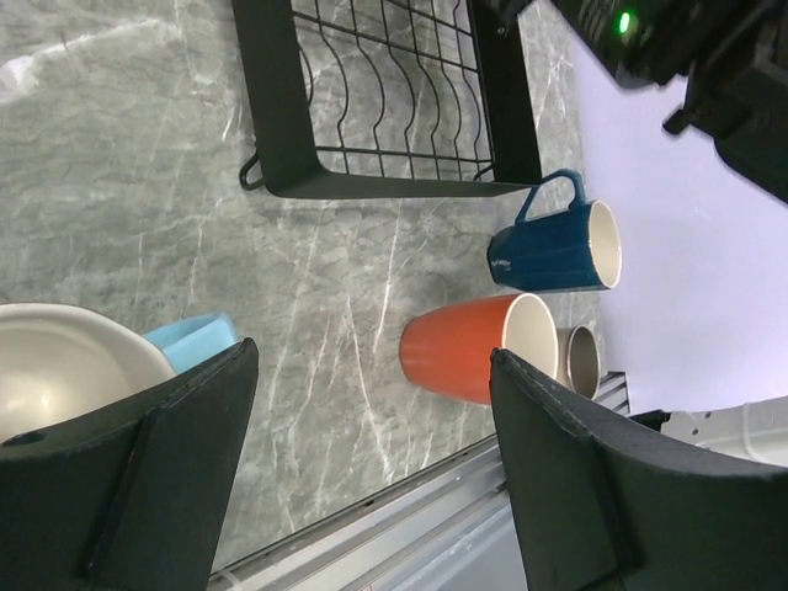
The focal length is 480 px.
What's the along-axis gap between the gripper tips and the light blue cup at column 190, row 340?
0.5 in

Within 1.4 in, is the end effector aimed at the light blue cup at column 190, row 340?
no

